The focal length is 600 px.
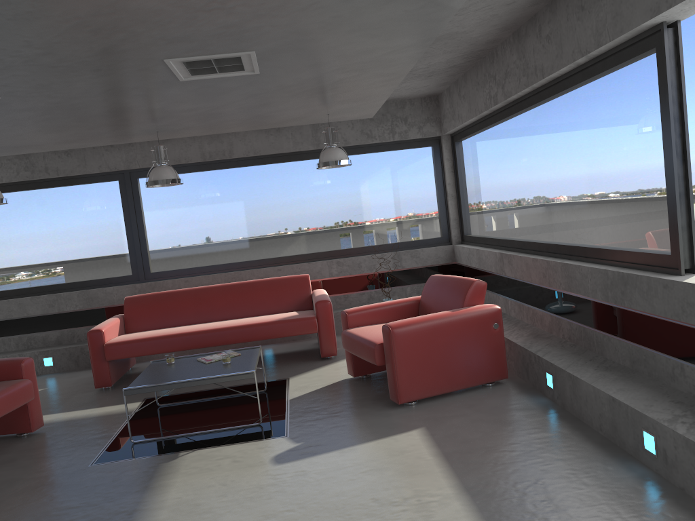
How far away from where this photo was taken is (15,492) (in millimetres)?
3962

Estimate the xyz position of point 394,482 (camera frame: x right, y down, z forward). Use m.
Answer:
(0.27, 1.28, 3.47)

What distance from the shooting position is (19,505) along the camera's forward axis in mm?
3755

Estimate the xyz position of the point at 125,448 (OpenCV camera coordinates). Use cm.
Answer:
(-169, 143, 457)

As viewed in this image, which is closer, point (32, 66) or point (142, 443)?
point (32, 66)

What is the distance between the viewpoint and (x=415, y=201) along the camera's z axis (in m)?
8.33

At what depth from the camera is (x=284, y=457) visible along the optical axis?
13.2 ft

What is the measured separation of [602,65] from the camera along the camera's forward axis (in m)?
4.23

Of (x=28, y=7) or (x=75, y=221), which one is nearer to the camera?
(x=28, y=7)

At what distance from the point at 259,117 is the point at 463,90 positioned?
2446 mm

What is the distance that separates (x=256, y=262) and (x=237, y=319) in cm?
135

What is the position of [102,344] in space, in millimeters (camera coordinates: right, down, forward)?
(-2574, 882, 6331)

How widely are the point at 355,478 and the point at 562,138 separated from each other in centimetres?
328

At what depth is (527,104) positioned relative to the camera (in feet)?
18.3

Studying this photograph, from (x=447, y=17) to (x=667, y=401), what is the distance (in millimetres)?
2549

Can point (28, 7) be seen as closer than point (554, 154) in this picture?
Yes

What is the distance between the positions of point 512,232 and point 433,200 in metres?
2.00

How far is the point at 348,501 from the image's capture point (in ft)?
10.8

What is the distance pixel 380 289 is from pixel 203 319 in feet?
7.97

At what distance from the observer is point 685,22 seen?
16671mm

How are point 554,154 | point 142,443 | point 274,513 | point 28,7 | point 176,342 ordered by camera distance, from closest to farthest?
point 28,7
point 274,513
point 142,443
point 554,154
point 176,342

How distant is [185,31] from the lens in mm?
3238

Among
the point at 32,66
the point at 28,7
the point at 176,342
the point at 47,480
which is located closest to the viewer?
the point at 28,7
